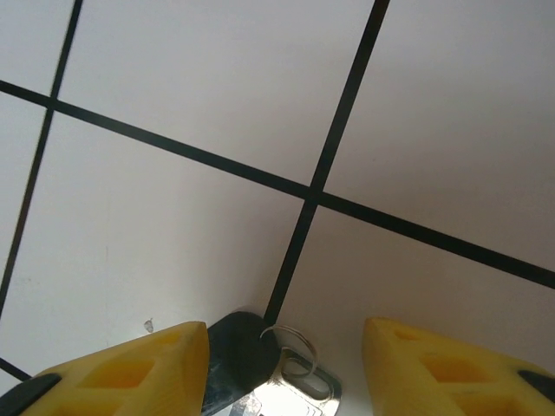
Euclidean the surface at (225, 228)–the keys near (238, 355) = 38 mm
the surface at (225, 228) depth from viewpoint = 105 mm
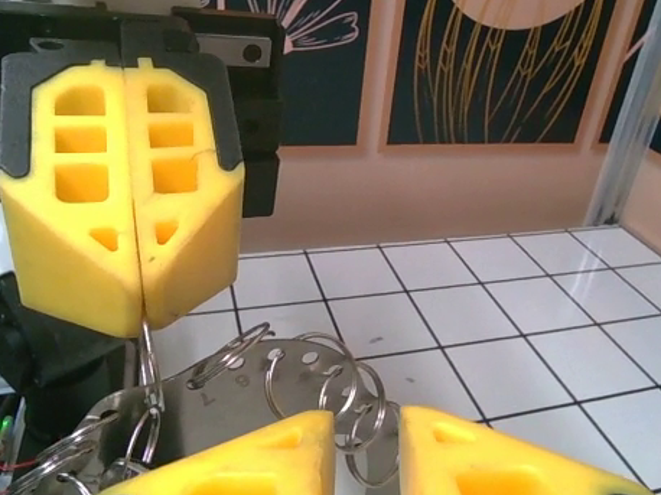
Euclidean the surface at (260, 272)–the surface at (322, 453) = 621 mm
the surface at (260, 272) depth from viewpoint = 692 mm
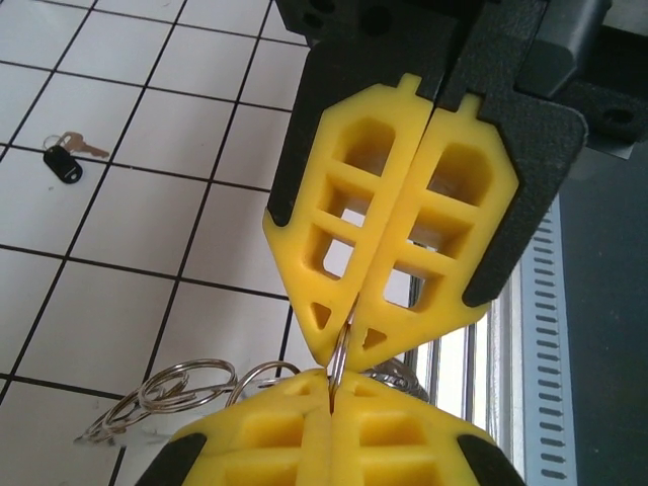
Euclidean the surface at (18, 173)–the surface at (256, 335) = 275 mm
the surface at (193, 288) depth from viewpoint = 339 mm
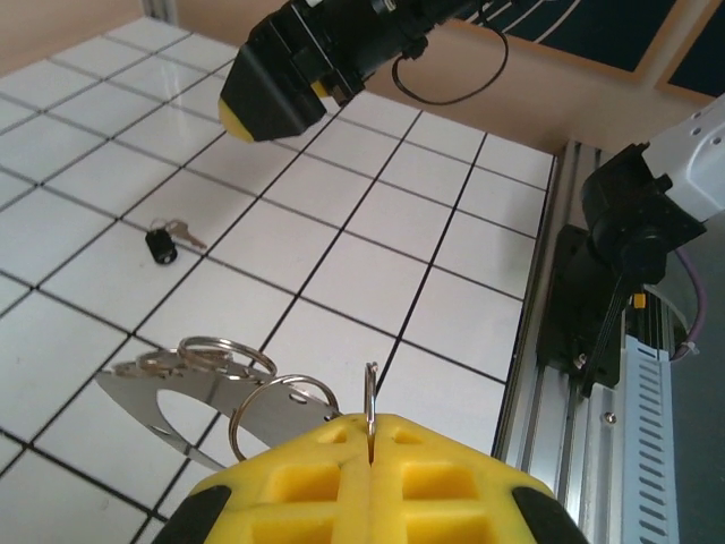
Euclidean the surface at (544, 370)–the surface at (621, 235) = 132 mm
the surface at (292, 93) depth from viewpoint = 272 mm
